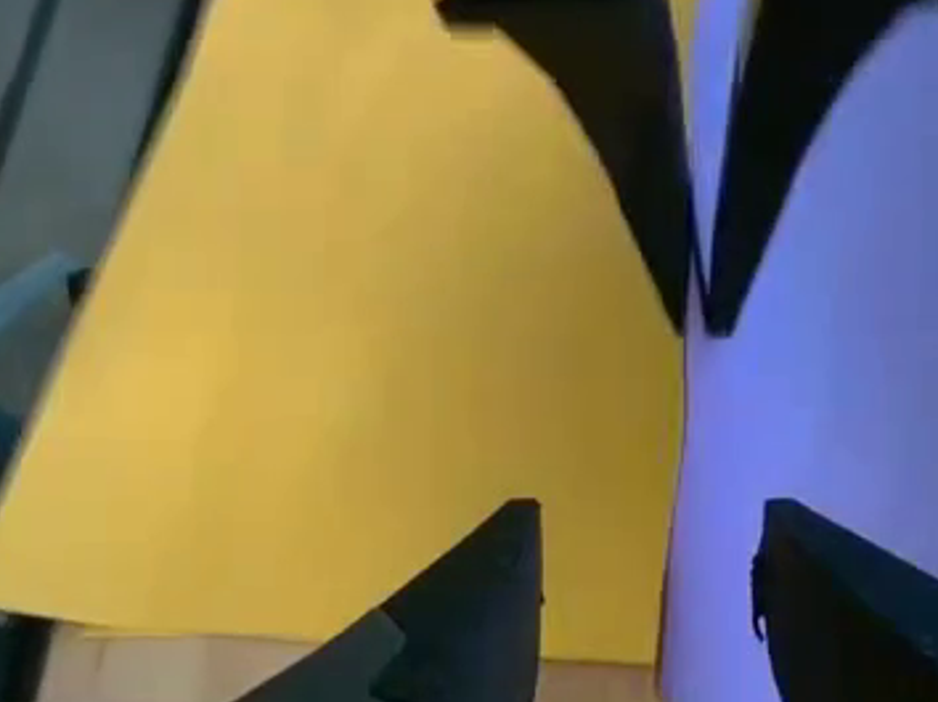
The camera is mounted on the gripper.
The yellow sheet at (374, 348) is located 6.1 inches from the end effector's fingertips.
